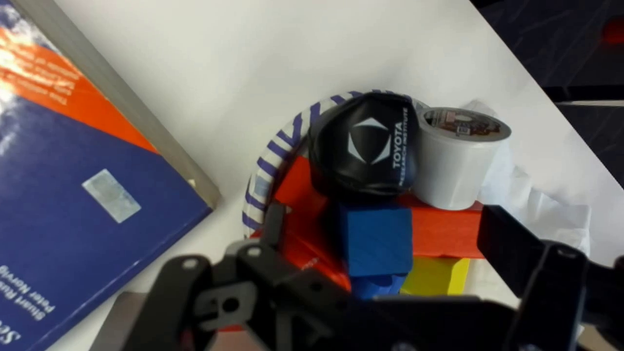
The blue block near column 376, row 227 measures 3.3 cm across.
The width across the black ball works out to 5.1 cm.
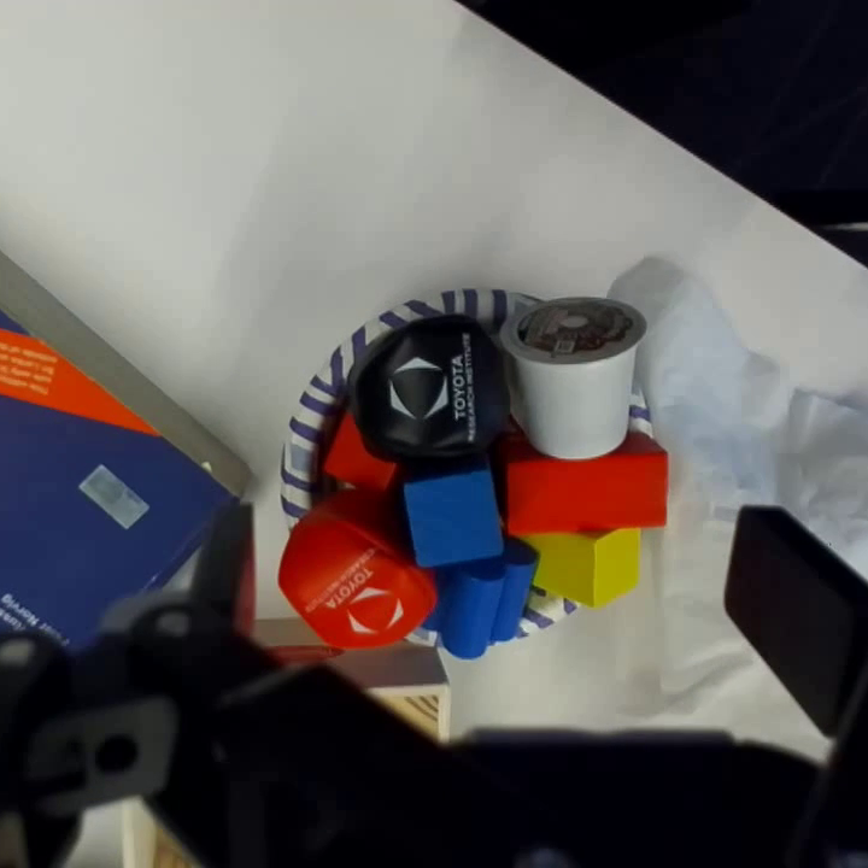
The white cylinder measures 4.2 cm across.
The width across the yellow block near column 587, row 562 works out to 3.9 cm.
